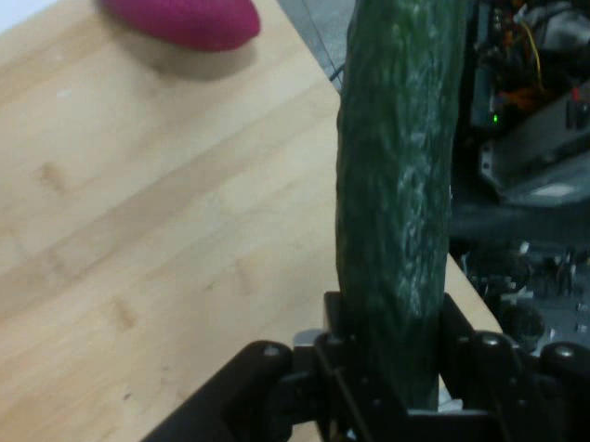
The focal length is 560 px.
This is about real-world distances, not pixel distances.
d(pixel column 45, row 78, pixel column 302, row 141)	17 centimeters
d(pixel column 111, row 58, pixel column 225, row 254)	15 centimeters
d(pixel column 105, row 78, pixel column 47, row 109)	4 centimeters
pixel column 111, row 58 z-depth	38 centimeters
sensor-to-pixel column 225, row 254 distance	36 centimeters
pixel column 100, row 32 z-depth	38 centimeters
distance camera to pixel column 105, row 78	38 centimeters
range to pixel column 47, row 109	37 centimeters
